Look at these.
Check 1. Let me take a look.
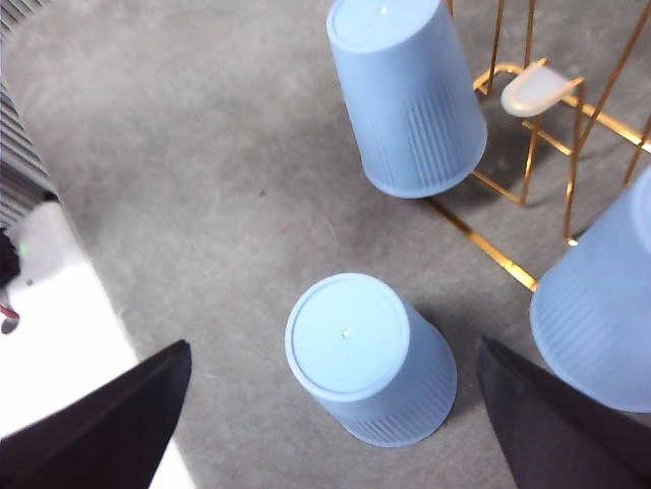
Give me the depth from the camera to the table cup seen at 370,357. 0.191m
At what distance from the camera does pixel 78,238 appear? 0.413m
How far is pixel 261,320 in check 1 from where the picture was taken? 0.330m
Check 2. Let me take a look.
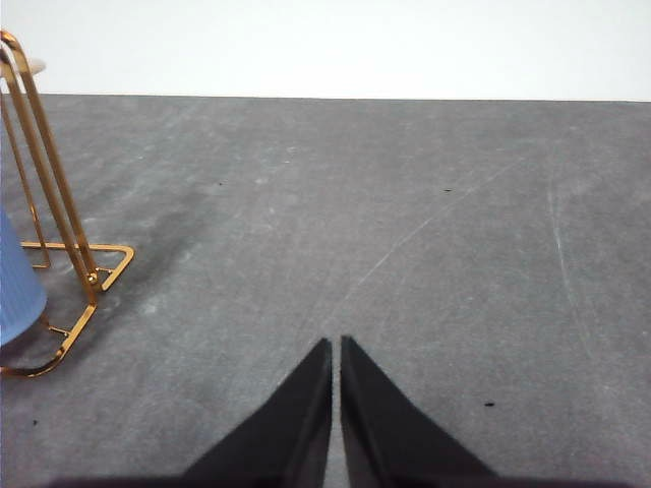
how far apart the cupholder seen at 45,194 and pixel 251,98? 0.469m
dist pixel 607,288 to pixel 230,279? 0.265m
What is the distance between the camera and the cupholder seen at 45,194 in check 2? 0.264m
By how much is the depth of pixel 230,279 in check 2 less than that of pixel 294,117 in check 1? 0.068m
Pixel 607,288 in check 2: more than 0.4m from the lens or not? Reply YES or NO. NO
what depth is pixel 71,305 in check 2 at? 0.311m
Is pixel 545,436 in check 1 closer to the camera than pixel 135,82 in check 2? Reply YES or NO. YES
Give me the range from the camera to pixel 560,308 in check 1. 0.199m
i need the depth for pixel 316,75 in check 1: 0.417m
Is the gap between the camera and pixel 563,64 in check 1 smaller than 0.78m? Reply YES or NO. YES
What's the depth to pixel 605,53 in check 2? 0.618m
